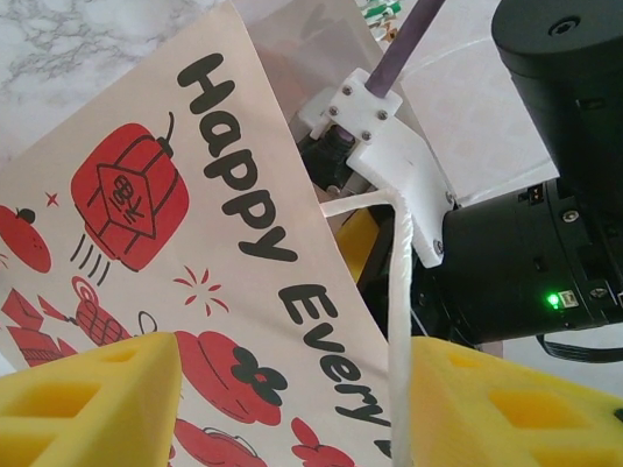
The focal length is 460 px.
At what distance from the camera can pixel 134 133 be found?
15.9 centimetres

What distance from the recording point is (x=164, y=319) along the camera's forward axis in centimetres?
19.6

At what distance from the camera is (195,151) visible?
15.2 centimetres

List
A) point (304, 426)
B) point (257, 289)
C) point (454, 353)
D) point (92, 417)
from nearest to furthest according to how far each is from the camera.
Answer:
point (92, 417) < point (454, 353) < point (257, 289) < point (304, 426)

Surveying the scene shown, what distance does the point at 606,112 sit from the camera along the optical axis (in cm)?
10.4

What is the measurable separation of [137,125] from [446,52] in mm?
552

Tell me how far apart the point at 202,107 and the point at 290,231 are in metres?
0.05

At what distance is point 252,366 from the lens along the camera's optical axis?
185mm

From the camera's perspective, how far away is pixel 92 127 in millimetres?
165

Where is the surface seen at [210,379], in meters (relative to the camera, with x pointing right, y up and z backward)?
(-0.045, -0.065, -0.204)

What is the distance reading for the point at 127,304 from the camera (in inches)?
7.95

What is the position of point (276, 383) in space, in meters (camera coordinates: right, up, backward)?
(-0.014, -0.059, -0.182)

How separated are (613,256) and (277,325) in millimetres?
112

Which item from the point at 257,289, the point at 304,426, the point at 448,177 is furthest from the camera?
the point at 448,177

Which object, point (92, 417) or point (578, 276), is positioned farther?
point (578, 276)

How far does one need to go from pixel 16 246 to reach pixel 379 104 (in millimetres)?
183

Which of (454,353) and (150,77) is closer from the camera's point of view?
(454,353)

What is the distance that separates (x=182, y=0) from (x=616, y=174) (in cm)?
54.3

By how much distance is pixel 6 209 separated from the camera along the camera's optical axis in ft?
0.68

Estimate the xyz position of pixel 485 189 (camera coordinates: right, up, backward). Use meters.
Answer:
(0.244, 0.063, -0.654)

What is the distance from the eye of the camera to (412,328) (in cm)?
16.2

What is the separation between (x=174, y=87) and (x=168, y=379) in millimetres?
97

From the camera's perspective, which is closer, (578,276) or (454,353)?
(454,353)
